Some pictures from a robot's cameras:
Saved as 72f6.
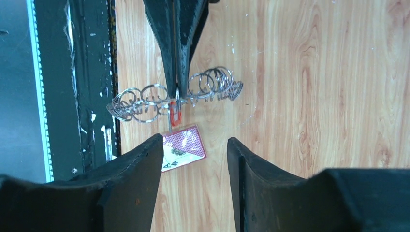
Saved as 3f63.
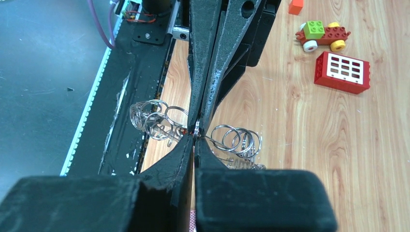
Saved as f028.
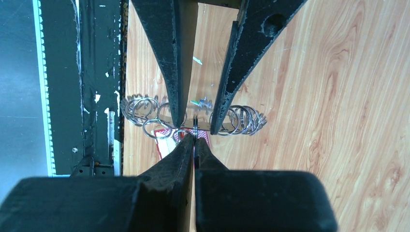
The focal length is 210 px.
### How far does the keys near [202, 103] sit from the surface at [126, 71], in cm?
Approximately 13.8 cm.

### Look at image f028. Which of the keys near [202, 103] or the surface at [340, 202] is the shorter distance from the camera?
The keys near [202, 103].

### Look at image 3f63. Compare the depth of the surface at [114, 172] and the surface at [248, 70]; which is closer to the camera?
The surface at [114, 172].

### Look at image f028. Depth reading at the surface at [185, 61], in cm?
Approximately 10.3 cm.

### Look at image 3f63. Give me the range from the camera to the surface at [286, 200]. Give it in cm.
Approximately 3.1 cm.

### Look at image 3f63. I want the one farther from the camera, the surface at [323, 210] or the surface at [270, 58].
The surface at [270, 58].

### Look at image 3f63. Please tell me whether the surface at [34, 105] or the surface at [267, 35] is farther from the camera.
The surface at [34, 105].

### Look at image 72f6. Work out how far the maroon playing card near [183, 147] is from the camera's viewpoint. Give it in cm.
Approximately 37.9 cm.

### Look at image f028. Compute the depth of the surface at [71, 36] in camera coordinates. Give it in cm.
Approximately 32.3 cm.

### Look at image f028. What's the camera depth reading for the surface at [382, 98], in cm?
Approximately 38.3 cm.

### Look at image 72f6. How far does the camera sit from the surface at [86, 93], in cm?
Approximately 37.0 cm.

